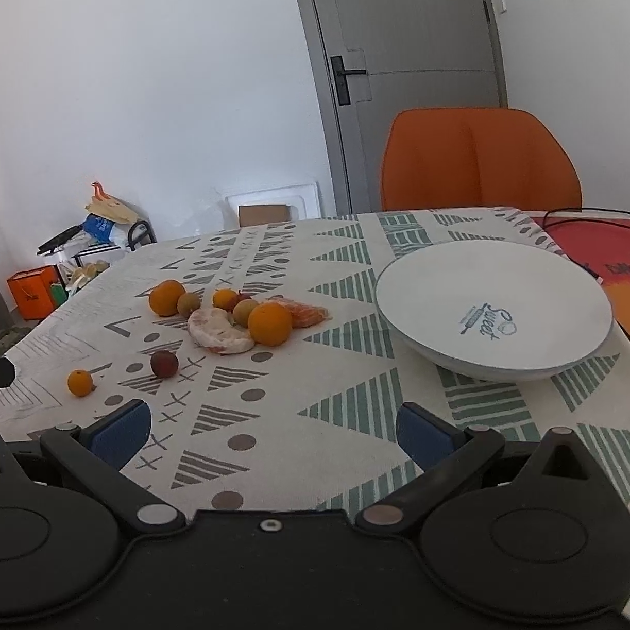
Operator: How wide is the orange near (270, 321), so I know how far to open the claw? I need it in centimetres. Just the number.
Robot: 3.7
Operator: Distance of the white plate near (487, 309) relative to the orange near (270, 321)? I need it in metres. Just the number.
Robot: 0.194
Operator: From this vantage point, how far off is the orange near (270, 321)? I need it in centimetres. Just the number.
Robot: 32.4
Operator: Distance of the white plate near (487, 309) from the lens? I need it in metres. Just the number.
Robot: 0.303
